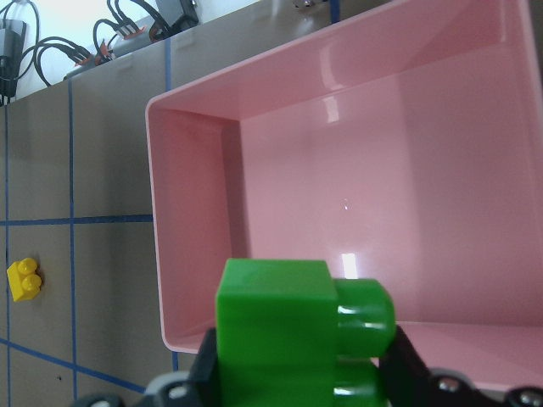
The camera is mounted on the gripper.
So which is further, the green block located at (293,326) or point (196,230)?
Point (196,230)
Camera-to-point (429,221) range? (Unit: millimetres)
336mm
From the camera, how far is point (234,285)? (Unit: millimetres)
130mm
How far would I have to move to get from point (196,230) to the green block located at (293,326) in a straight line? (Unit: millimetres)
308mm
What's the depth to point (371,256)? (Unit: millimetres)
364mm
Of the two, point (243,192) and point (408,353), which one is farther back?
Point (243,192)
